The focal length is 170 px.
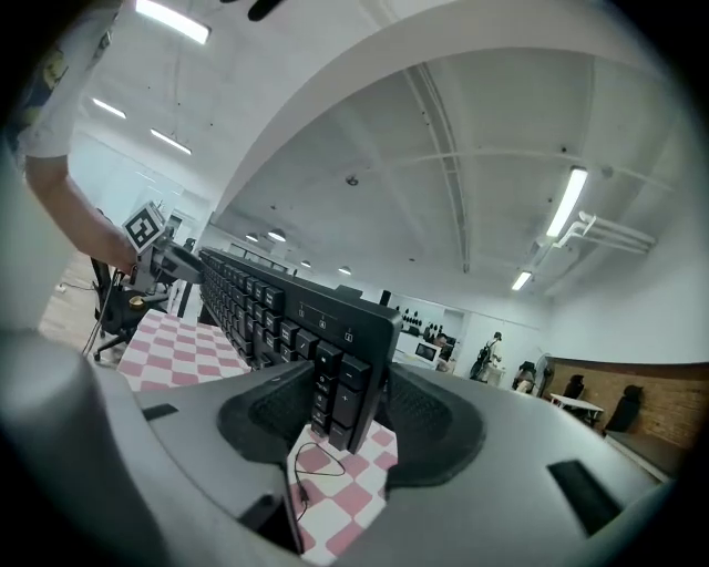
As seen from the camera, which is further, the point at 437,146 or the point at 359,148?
the point at 359,148

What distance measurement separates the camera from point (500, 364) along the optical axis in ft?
11.836

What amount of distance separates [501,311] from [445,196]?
4.393 metres

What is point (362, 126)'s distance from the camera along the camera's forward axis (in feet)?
6.572

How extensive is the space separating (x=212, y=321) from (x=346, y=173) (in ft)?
11.295

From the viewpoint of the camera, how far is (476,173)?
1927mm

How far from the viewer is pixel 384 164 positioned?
258.9 cm

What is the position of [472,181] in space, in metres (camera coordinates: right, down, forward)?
(1.905, -1.602, 2.101)

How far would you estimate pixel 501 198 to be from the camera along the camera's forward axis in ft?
6.877

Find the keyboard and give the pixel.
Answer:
[300, 333]

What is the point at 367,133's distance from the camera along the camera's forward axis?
209.3 centimetres

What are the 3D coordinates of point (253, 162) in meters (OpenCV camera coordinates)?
(-1.142, -1.372, 1.520)

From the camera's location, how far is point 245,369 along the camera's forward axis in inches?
22.79

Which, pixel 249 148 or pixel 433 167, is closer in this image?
pixel 249 148

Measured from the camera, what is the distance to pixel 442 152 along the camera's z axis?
6.127 feet

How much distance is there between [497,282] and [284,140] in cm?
670.5

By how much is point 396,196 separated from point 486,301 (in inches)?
184.18

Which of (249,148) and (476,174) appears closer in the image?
(249,148)
